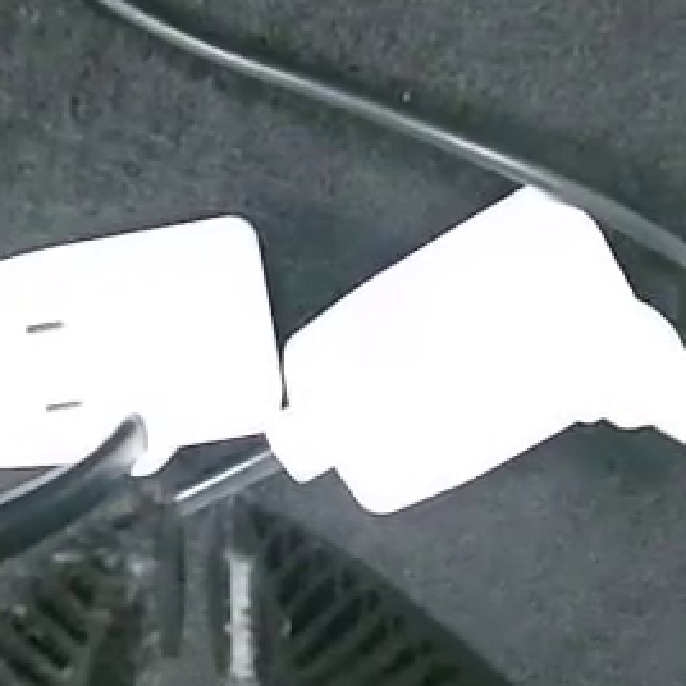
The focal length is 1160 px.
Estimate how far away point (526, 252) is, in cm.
16.3
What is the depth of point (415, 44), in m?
0.17
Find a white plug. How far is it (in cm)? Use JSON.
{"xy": [477, 380], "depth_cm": 16.1}
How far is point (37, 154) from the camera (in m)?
0.17
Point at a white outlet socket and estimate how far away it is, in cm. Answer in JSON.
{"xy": [95, 374], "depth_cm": 16.5}
